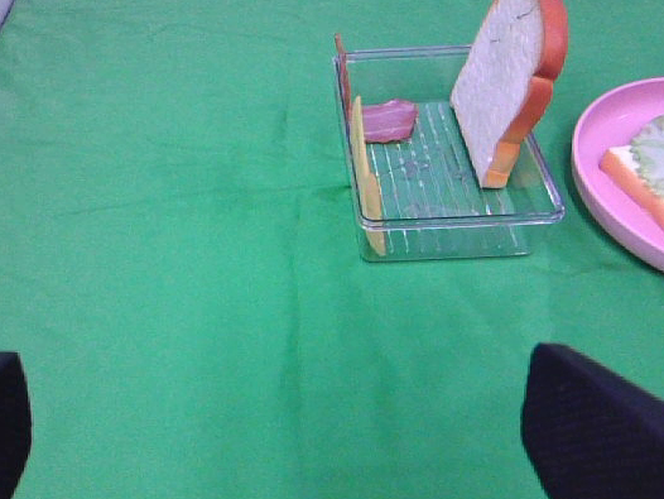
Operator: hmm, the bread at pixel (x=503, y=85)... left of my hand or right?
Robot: right
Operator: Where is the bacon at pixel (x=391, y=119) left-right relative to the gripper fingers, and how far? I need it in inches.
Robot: right by 4.1
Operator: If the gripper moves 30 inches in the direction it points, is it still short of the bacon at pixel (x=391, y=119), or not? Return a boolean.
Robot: False
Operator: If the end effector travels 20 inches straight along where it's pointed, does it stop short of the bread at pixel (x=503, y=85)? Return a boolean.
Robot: False
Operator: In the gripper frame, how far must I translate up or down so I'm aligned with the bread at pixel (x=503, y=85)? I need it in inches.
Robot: up by 0.3
